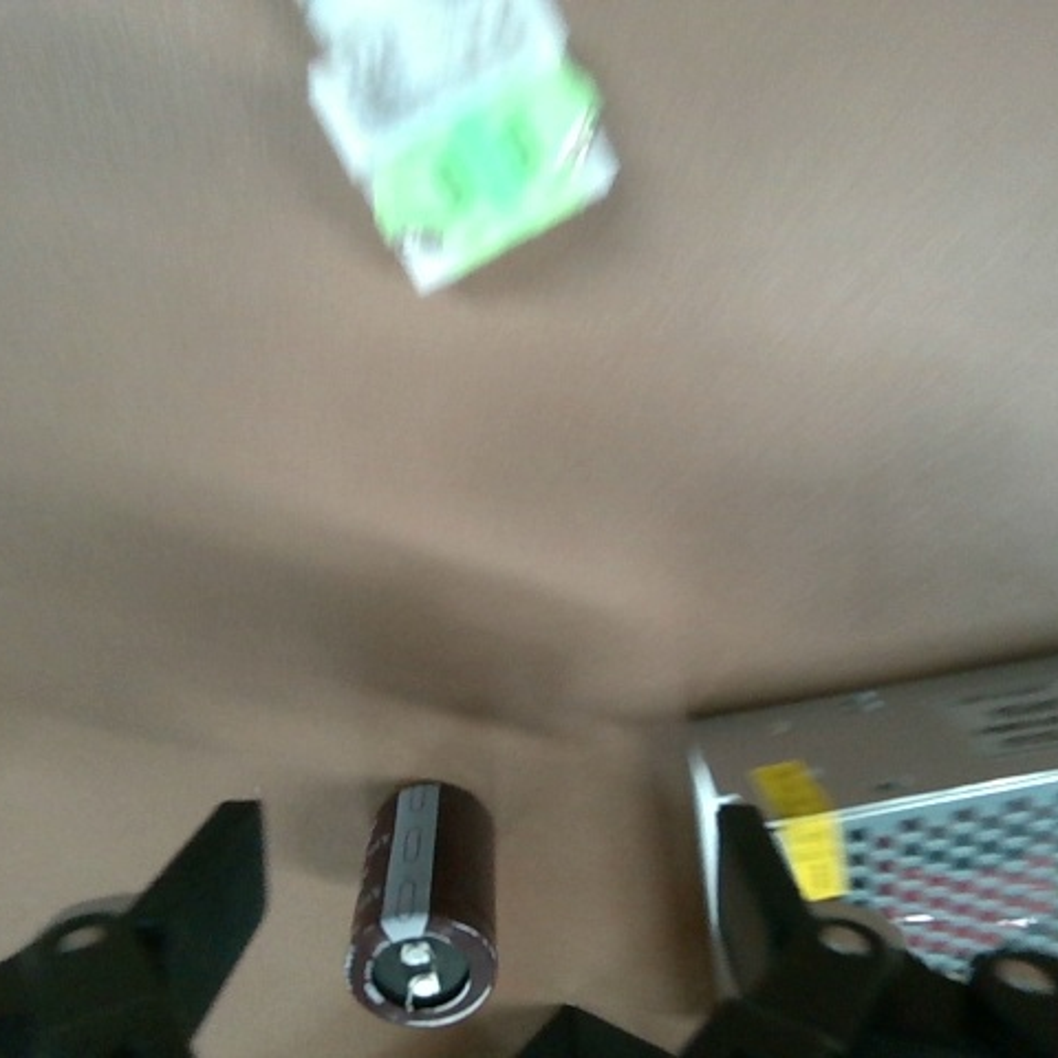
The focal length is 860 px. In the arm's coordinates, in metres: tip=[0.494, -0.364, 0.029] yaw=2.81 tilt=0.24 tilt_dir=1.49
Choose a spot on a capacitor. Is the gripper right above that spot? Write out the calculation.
Capacitor: at (419, 968)
Going straight down, the gripper lands at: (488, 752)
Offset right in the image ≈ -0.015 m
Offset up in the image ≈ -0.022 m
Image right, in the arm's axes = (cos(yaw), sin(yaw)) = (cos(2.81), sin(2.81)) = (-0.946, 0.326)
Image up, in the arm's axes = (-sin(yaw), cos(yaw)) = (-0.326, -0.946)
Move = offset right × image right + offset up × image up = -0.015 × (-0.946, 0.326) + (-0.022) × (-0.326, -0.946) = (0.021, 0.016) m
New position = tip + move = (0.494, -0.364) + (0.021, 0.016) = (0.515, -0.348) m
Distance to move = √(0.021² + 0.016²) = 0.026 m
Lined up (within 0.02 m)? 0.026 ≥ 0.02, so no
